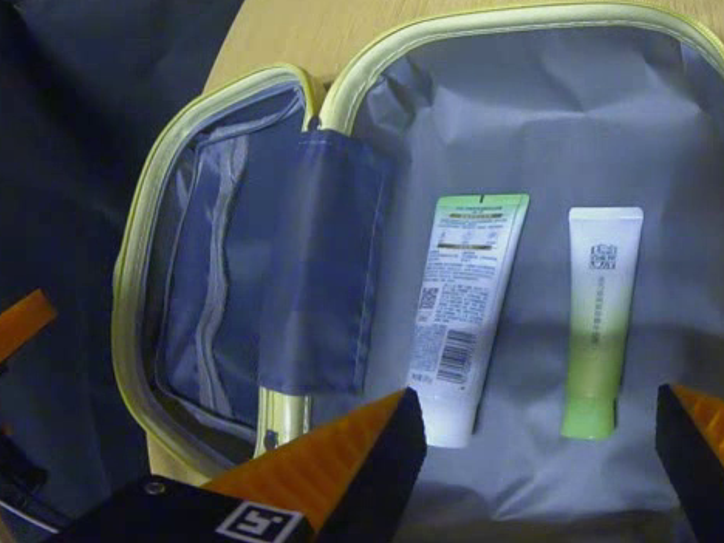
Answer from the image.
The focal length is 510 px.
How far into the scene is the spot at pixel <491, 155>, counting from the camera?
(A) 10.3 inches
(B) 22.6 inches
A
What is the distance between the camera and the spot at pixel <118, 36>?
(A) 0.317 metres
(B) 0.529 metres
B
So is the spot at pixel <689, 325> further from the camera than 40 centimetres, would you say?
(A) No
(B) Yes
A
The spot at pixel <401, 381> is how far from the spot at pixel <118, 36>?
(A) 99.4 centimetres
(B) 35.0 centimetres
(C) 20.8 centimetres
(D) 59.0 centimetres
D
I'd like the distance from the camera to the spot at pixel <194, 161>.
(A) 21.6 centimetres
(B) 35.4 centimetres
B
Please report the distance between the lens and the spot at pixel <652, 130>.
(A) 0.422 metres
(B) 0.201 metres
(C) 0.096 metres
B
